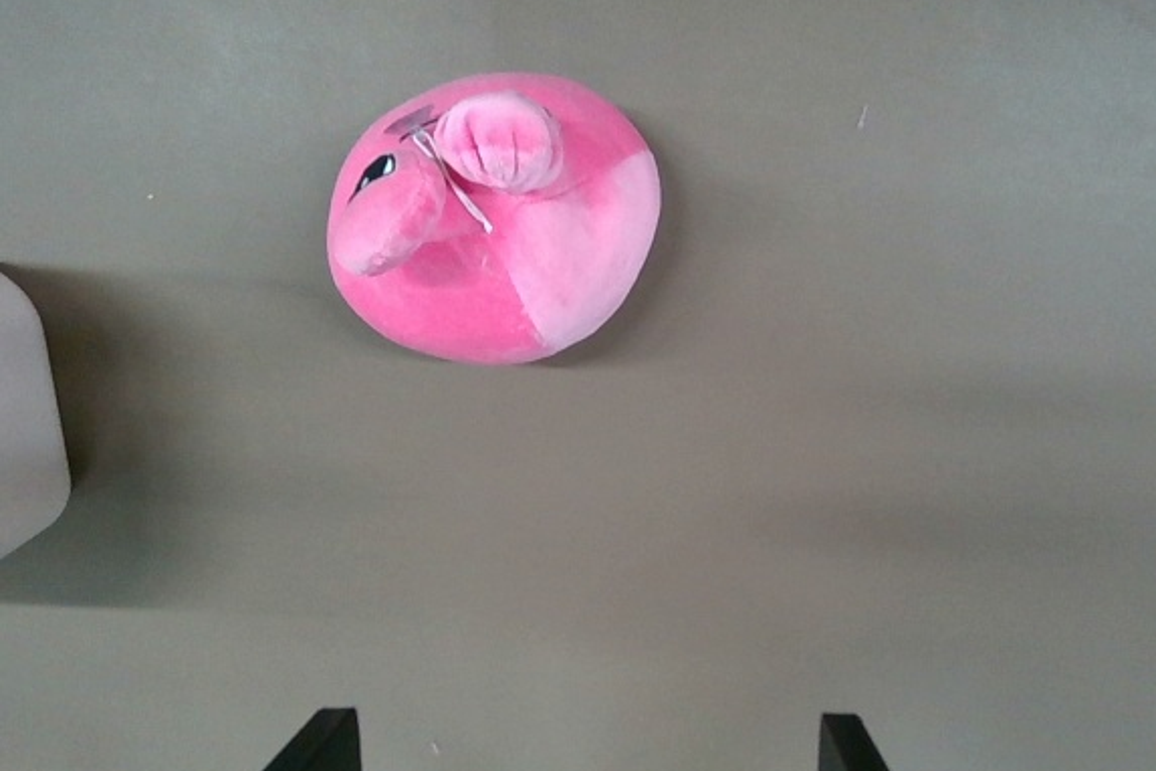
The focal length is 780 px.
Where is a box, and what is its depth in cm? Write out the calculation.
Location: (25, 426)
Endpoints: (36, 307), (36, 535)
Span in the image = 535 - 307 = 228 px
True span ≈ 15.5 cm
Depth = focal length · true span / span in the image = 780 · 15.5 / 228 = 53.0 cm
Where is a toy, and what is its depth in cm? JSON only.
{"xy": [495, 214], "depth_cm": 37.3}
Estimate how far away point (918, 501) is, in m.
0.567
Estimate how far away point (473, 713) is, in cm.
63.0
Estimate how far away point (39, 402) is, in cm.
51.4
